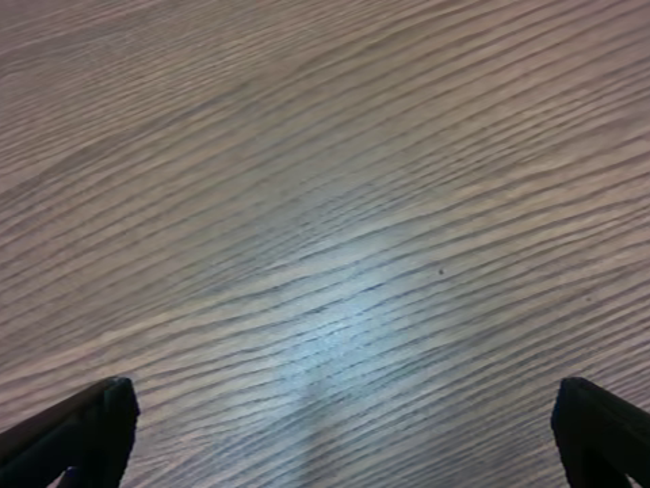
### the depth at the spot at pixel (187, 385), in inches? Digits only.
8.7

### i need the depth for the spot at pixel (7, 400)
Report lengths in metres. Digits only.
0.232

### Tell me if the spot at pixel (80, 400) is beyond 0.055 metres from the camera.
Yes.

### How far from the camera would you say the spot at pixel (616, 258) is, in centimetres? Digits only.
21.2

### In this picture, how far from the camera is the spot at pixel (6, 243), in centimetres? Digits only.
26.2

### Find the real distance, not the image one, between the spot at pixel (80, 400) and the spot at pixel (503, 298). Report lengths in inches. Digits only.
7.4

